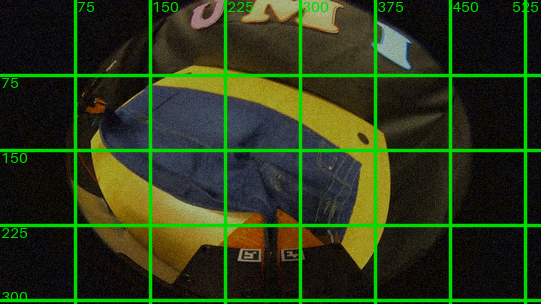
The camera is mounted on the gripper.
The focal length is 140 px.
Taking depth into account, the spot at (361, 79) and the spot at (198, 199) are sixty-nine centimetres apart.
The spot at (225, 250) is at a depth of seven centimetres.
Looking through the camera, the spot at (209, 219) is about twenty-one centimetres away.
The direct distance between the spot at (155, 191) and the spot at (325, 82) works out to sixty-nine centimetres.
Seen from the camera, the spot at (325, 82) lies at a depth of forty-five centimetres.
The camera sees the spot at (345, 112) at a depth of forty-seven centimetres.
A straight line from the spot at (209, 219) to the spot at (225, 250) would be sixteen centimetres long.
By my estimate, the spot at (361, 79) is thirty-five centimetres from the camera.
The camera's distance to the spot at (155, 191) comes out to twenty-one centimetres.
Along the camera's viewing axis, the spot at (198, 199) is twenty-one centimetres out.
